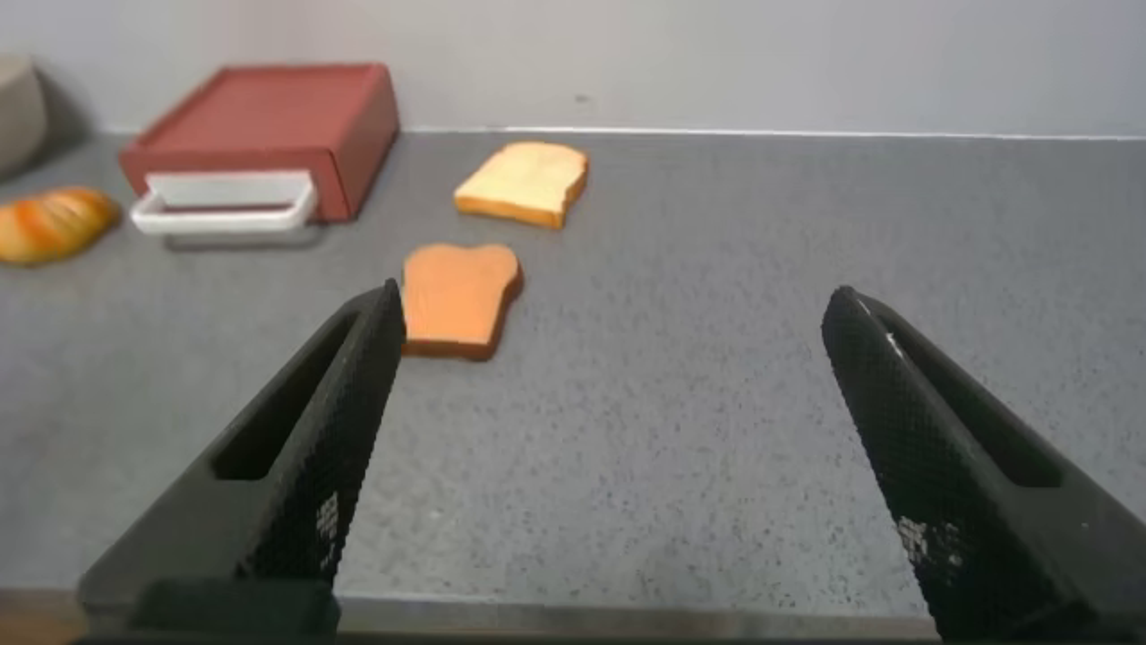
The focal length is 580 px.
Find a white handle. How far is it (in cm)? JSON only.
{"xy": [188, 190], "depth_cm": 53.1}
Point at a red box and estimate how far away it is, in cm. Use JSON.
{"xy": [283, 117], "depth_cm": 57.7}
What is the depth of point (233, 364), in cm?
42.8
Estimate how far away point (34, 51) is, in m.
0.66
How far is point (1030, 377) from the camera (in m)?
0.40
